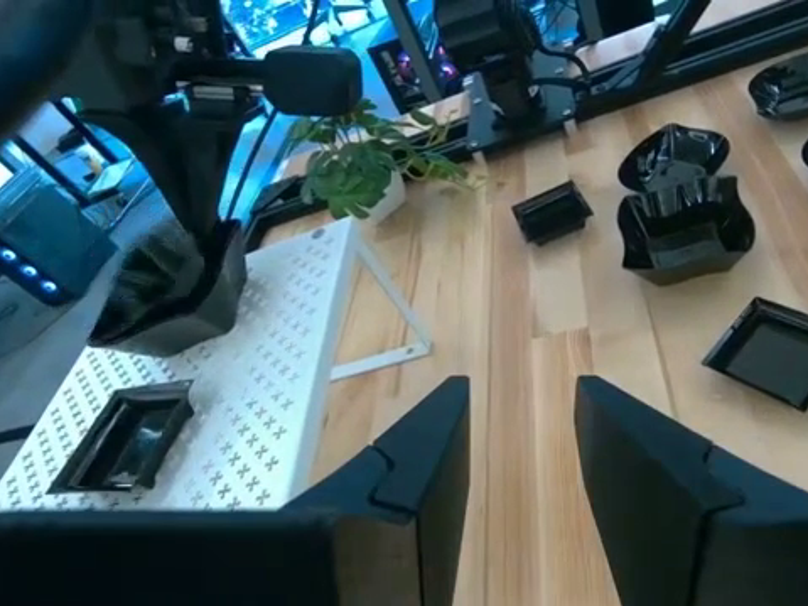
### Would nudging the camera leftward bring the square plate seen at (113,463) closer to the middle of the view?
yes

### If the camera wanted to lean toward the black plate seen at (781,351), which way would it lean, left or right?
right

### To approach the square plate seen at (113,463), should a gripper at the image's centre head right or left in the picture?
left

